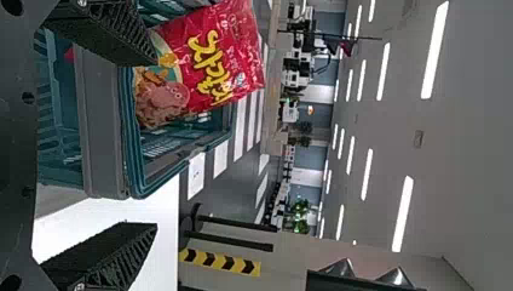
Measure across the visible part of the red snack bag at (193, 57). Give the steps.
Physical size ≈ 14.5 cm
Endpoints: (180, 18), (210, 109)
Size in the image = √((210 - 180)² + (109 - 18)²) = 96 px
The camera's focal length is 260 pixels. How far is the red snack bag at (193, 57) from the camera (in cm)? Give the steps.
Distance from the camera = focal length · physical size / size in the image = 260 · 14.5 / 96 = 39.3 cm
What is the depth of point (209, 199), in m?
3.28
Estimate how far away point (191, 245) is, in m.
2.61
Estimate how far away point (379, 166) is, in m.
5.46
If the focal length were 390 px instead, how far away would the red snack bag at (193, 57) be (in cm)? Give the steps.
Distance from the camera = focal length · physical size / size in the image = 390 · 14.5 / 96 = 58.9 cm
